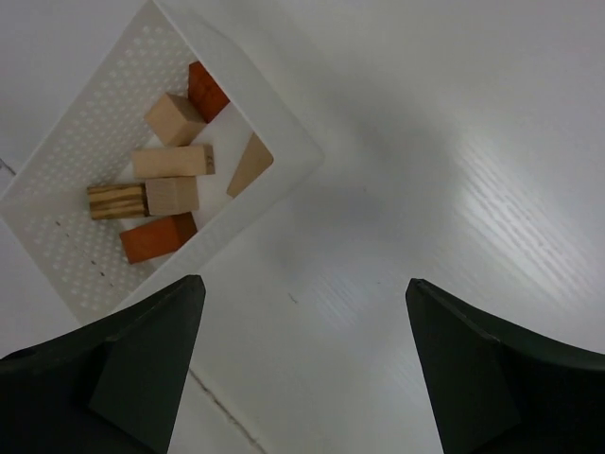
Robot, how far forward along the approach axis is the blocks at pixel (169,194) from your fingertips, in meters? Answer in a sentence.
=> The blocks at pixel (169,194) lies ahead of the gripper tips, along the gripper axis, by 0.143 meters.
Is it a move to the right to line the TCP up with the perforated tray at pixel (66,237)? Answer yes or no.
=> No.
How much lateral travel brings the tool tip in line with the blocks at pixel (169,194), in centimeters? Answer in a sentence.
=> I need to move sideways to line up with the blocks at pixel (169,194), and the move is 11.1 centimeters left.
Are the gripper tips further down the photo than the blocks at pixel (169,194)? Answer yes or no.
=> Yes.
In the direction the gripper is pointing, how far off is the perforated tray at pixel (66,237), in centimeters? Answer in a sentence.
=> Along where the gripper points, the separation between its tips and the perforated tray at pixel (66,237) is 11.3 centimeters.
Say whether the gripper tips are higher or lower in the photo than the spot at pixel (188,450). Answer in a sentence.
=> In the photo, the gripper tips appear higher than the spot at pixel (188,450).
